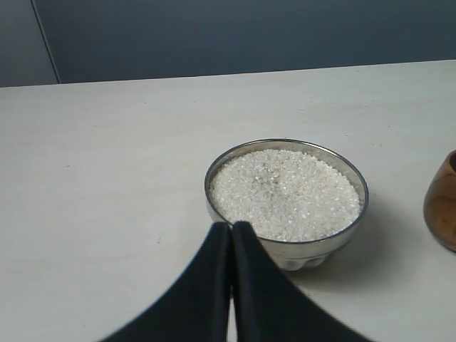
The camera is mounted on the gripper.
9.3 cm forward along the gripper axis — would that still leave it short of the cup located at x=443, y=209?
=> Yes
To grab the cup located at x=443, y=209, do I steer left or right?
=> right
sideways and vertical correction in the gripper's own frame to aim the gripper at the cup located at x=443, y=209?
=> 17.8 cm to the right / 7.3 cm down
